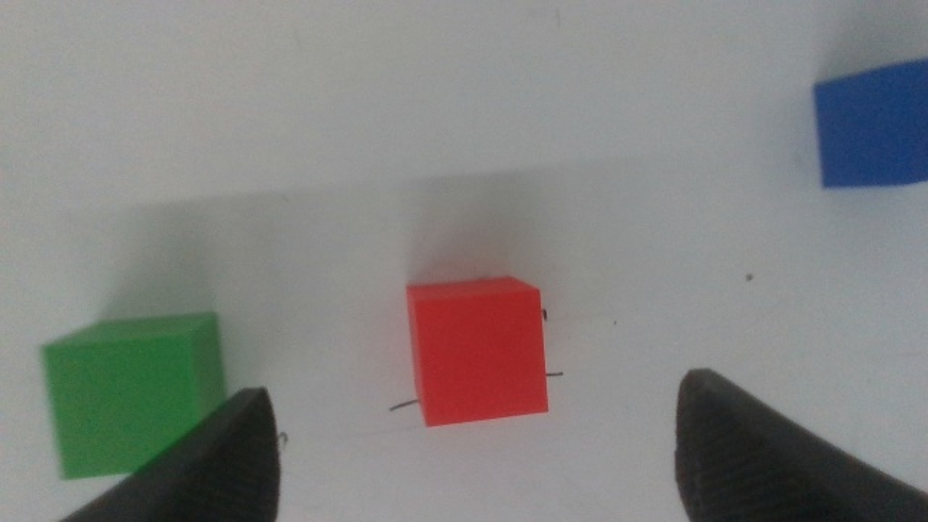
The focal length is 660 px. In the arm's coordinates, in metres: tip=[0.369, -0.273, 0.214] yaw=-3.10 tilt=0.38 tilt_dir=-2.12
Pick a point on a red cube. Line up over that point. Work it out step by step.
Red cube: pixel (477, 348)
Spot straight below the gripper: (388, 313)
Offset right in the image ≈ 0.026 m
Offset up in the image ≈ -0.006 m
Image right, in the arm's axes = (cos(yaw), sin(yaw)) = (cos(-3.10), sin(-3.10)) = (-0.999, -0.042)
Image up, in the arm's axes = (-sin(yaw), cos(yaw)) = (0.042, -0.999)
Move = offset right × image right + offset up × image up = 0.026 × (-0.999, -0.042) + (-0.006) × (0.042, -0.999) = (-0.026, 0.005) m
New position = tip + move = (0.369, -0.273) + (-0.026, 0.005) = (0.343, -0.268) m
Distance to move = √((-0.026)² + 0.005²) = 0.026 m
Lined up already (within 0.02 m)? 0.026 ≥ 0.02, so no
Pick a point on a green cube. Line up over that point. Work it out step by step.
Green cube: pixel (135, 392)
Spot straight below the gripper: (388, 313)
Offset right in the image ≈ -0.094 m
Offset up in the image ≈ -0.017 m
Image right, in the arm's axes = (cos(yaw), sin(yaw)) = (cos(-3.10), sin(-3.10)) = (-0.999, -0.042)
Image up, in the arm's axes = (-sin(yaw), cos(yaw)) = (0.042, -0.999)
Move = offset right × image right + offset up × image up = -0.094 × (-0.999, -0.042) + (-0.017) × (0.042, -0.999) = (0.093, 0.021) m
New position = tip + move = (0.369, -0.273) + (0.093, 0.021) = (0.462, -0.252) m
Distance to move = √(0.093² + 0.021²) = 0.095 m
Lined up already (within 0.02 m)? 0.095 ≥ 0.02, so no
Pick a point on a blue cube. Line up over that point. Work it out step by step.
Blue cube: pixel (870, 122)
Spot straight below the gripper: (388, 313)
Offset right in the image ≈ 0.216 m
Offset up in the image ≈ 0.080 m
Image right, in the arm's axes = (cos(yaw), sin(yaw)) = (cos(-3.10), sin(-3.10)) = (-0.999, -0.042)
Image up, in the arm's axes = (-sin(yaw), cos(yaw)) = (0.042, -0.999)
Move = offset right × image right + offset up × image up = 0.216 × (-0.999, -0.042) + 0.080 × (0.042, -0.999) = (-0.212, -0.089) m
New position = tip + move = (0.369, -0.273) + (-0.212, -0.089) = (0.157, -0.362) m
Distance to move = √((-0.212)² + (-0.089)²) = 0.230 m
Lined up already (within 0.02 m)? 0.230 ≥ 0.02, so no
